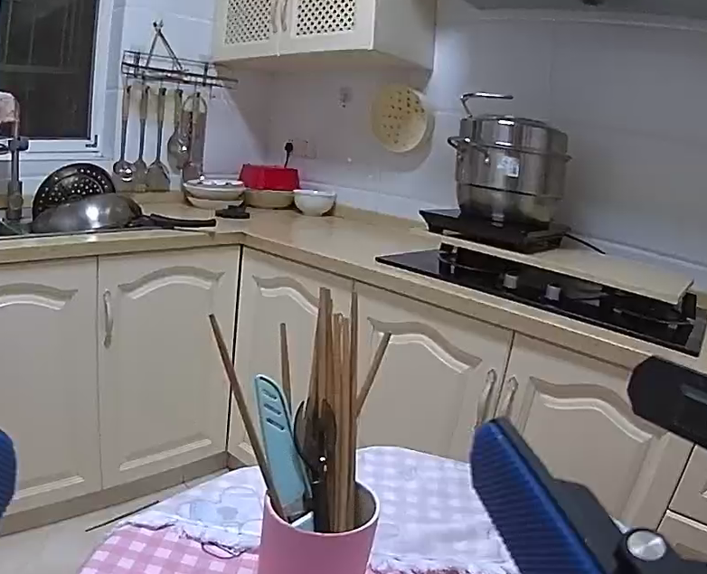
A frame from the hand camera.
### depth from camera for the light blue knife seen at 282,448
Roughly 0.38 m

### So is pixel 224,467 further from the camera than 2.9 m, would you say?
No

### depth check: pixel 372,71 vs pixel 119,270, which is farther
Pixel 372,71

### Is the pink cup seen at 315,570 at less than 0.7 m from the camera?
Yes

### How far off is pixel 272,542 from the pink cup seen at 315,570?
Roughly 0.04 m

